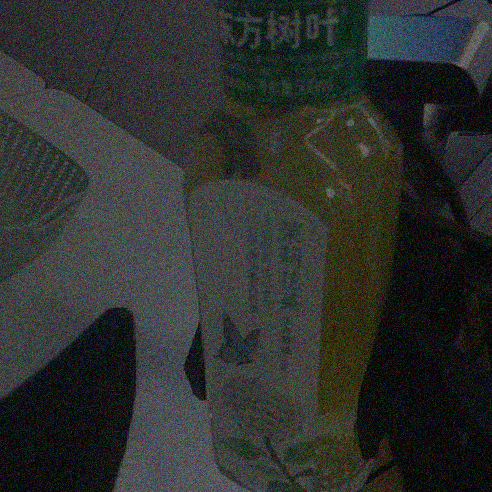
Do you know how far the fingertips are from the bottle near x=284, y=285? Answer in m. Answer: 0.056 m
